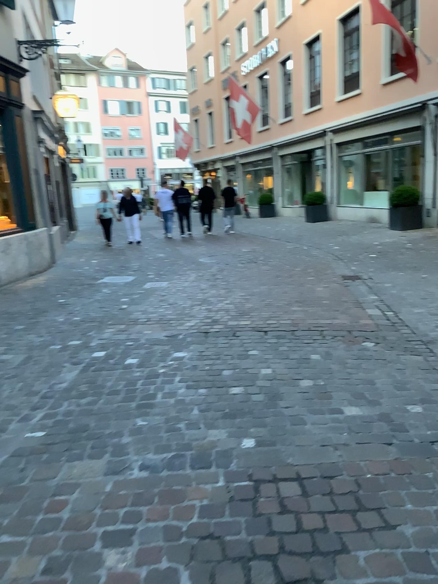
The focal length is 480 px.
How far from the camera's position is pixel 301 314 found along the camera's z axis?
15.4ft

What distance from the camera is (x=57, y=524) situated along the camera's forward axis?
1885 millimetres

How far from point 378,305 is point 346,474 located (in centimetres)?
306

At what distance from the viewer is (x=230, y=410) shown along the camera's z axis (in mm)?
2758

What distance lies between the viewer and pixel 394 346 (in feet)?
12.1

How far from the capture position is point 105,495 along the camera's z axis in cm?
205

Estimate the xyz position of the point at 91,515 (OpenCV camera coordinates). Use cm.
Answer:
(-50, 91, 192)

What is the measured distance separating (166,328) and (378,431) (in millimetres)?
2408

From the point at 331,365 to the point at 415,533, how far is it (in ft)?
5.51

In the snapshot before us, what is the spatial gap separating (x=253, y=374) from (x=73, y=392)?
119 centimetres

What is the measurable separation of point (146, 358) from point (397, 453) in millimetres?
2019

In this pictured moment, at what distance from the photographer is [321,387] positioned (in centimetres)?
300

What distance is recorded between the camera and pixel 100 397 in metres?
3.05

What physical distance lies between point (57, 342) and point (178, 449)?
2235 mm

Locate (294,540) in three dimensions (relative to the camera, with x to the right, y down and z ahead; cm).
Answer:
(27, 90, 171)

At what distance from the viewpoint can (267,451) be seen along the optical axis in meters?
2.31

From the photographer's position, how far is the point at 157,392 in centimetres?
306

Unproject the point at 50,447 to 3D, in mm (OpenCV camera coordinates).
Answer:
(-858, 826, 2473)
